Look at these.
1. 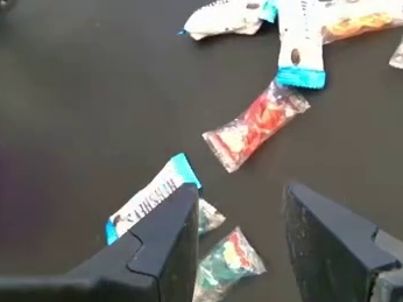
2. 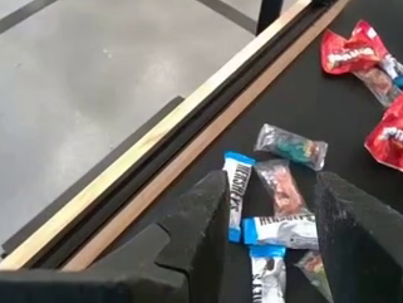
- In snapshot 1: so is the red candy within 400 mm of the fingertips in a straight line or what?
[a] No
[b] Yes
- [b]
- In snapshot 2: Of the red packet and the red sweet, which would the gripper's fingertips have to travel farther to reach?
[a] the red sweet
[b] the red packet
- [a]
